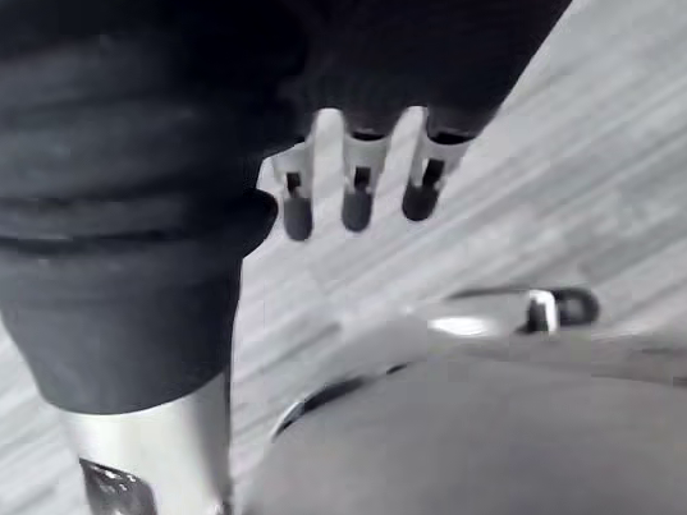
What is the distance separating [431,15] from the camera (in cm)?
7.2

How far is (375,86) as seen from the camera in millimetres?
92

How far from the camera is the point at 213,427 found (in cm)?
7.2

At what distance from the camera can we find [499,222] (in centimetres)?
55.9

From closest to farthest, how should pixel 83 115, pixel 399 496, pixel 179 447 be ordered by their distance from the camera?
pixel 83 115 < pixel 179 447 < pixel 399 496

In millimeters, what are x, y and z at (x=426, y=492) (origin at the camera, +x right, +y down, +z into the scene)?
(28, 78, 126)

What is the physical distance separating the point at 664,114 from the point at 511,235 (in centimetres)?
25.1

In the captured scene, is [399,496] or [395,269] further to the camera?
[395,269]

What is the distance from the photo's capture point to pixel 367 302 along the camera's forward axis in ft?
1.931

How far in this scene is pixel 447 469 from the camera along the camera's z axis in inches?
5.24

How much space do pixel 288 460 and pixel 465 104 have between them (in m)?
0.142

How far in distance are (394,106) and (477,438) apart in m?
0.122

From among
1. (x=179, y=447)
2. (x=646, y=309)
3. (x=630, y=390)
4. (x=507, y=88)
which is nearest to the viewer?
(x=179, y=447)

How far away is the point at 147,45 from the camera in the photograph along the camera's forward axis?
0.134ft

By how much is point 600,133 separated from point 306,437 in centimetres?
58.7

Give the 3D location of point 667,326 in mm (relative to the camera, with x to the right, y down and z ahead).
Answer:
(407, 87, 490)

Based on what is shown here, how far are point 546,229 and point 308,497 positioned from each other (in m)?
0.521

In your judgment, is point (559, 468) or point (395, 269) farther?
point (395, 269)

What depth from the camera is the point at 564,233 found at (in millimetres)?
537

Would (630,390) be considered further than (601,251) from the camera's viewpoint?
No

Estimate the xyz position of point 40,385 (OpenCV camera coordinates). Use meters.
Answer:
(-0.054, 0.023, 0.066)

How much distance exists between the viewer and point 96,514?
8.7 cm

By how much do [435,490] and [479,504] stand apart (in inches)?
0.55
